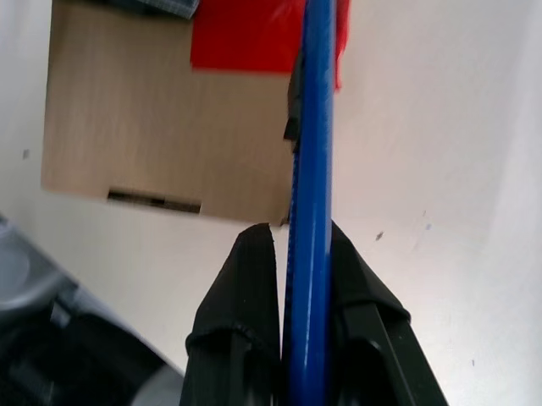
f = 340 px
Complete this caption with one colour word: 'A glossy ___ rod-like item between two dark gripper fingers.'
Blue
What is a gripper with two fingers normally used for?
It is used to grasp, hold and move objects.
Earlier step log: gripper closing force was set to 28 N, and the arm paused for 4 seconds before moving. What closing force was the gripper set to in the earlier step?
The gripper's closing force was set to 28 N.
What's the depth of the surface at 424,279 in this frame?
~17.9 cm.
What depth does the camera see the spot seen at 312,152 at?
~6.7 cm.
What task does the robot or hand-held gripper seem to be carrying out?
Handling a long, thin object
